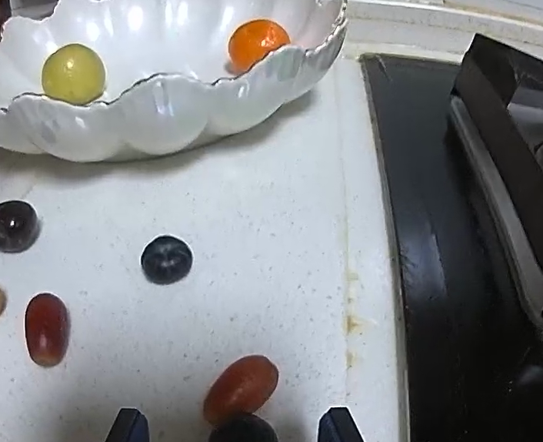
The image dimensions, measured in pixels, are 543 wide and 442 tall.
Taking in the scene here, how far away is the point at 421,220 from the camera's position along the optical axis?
0.225 m

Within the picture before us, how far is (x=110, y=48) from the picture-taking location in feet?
1.278

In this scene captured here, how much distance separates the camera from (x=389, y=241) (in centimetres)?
21.8

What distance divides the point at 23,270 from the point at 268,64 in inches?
6.05

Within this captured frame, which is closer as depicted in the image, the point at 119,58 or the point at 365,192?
the point at 365,192

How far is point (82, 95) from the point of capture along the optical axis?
1.031ft

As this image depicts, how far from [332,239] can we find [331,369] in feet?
0.231

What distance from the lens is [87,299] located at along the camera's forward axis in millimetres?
194

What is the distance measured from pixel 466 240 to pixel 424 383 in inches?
3.32

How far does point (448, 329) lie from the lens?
6.86 inches

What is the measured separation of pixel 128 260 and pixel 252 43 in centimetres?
18.9

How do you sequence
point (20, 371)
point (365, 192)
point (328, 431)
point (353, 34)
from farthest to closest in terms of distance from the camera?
point (353, 34) → point (365, 192) → point (20, 371) → point (328, 431)

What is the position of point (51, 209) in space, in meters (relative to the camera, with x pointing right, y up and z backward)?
(-0.122, 0.009, -0.246)

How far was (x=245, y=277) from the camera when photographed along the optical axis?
0.662 ft

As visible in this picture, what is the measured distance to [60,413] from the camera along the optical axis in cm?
15.1

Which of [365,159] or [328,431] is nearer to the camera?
[328,431]

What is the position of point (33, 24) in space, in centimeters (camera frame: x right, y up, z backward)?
(-20.1, 18.0, -35.4)

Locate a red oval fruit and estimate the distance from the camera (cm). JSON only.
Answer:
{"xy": [240, 388], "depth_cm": 14.7}
